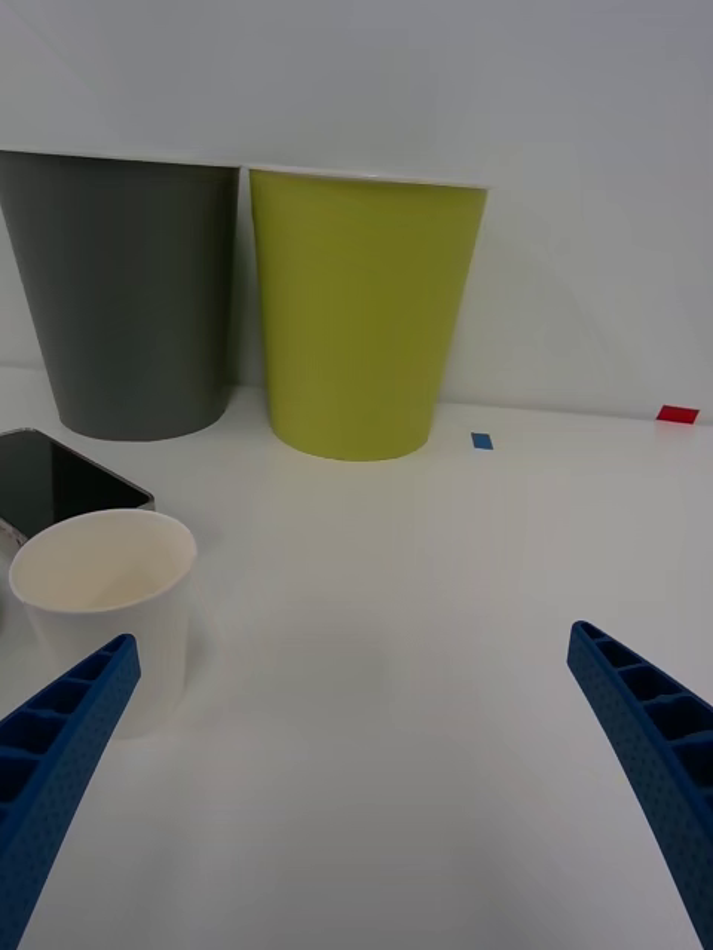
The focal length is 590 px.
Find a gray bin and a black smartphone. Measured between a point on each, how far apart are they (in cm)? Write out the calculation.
Gray bin: at (129, 294), depth: about 45.4 cm
Black smartphone: at (37, 483), depth: about 37.6 cm
Difference in the image plane: about 15.0 cm
Depth difference = 45.4 - 37.6 = 7.8 cm
Straight-line distance = sqrt(difference in the image plane^2 + depth difference^2) = sqrt(15.0^2 + 7.8^2) = 16.9 cm
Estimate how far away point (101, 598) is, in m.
0.28
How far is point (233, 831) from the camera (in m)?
0.23
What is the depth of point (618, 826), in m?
0.24
